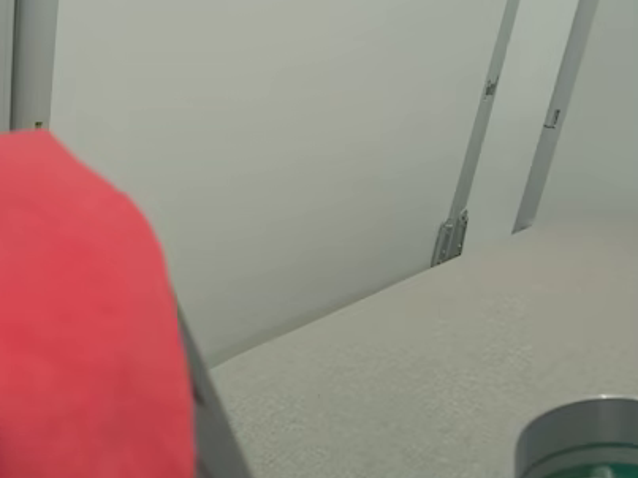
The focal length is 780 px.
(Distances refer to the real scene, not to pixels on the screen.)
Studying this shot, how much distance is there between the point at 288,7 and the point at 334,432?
579 millimetres

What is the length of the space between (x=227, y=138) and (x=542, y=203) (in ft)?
2.476

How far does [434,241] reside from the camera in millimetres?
1608

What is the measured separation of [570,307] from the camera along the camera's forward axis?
2.988 ft

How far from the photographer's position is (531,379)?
28.64 inches

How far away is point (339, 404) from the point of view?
641mm

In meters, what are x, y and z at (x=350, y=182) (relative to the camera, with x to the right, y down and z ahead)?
(0.046, -0.089, 1.269)

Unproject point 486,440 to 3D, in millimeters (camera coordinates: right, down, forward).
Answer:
(121, 150, 621)

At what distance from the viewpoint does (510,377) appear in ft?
2.383

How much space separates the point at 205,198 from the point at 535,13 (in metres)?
0.783

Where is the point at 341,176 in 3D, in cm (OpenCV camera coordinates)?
(3.1, -9.7, 123.7)

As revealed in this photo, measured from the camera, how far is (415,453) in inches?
23.23

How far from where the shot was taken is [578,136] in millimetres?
1493

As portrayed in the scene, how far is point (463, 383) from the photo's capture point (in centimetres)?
69.8

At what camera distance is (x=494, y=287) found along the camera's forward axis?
91.7 centimetres

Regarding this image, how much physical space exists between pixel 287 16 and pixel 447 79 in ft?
1.579
